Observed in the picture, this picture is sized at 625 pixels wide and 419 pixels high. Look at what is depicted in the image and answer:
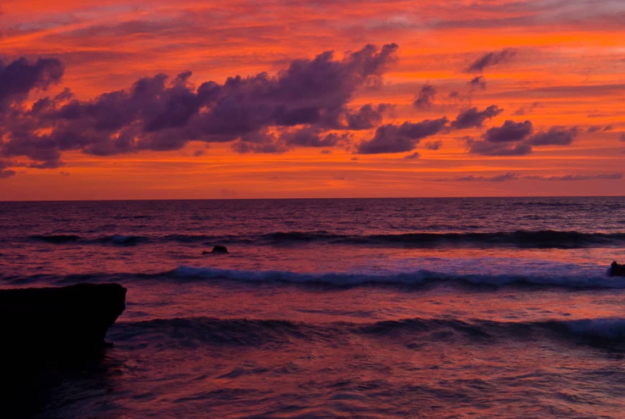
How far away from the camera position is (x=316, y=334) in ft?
51.4

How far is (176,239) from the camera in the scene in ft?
174

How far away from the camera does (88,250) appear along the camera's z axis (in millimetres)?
44158

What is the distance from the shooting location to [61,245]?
48081 mm

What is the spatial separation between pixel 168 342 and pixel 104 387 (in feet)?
12.2

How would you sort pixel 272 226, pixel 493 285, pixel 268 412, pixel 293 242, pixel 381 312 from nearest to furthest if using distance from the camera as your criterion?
1. pixel 268 412
2. pixel 381 312
3. pixel 493 285
4. pixel 293 242
5. pixel 272 226

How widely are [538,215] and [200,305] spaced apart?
64630 mm

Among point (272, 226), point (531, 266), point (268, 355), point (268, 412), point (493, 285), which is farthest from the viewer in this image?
point (272, 226)

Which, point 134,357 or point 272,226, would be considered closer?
point 134,357

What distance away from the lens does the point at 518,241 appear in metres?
45.4

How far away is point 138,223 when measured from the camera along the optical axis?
7593 centimetres

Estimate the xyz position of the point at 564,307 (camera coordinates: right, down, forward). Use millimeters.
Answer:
(7993, 3103, 18998)

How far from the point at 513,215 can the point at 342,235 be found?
111 feet

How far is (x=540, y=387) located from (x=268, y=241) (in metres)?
40.2

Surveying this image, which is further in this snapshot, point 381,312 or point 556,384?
point 381,312

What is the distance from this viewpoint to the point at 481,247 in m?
42.1

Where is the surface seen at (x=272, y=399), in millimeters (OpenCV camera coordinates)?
(-672, 3254, 10474)

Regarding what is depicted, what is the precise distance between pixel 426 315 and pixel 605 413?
28.1 ft

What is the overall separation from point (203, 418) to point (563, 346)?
28.8 feet

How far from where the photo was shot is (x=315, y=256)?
123ft

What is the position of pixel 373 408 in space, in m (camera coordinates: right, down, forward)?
(0.99, 3.20, 9.75)

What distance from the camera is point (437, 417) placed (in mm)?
9283
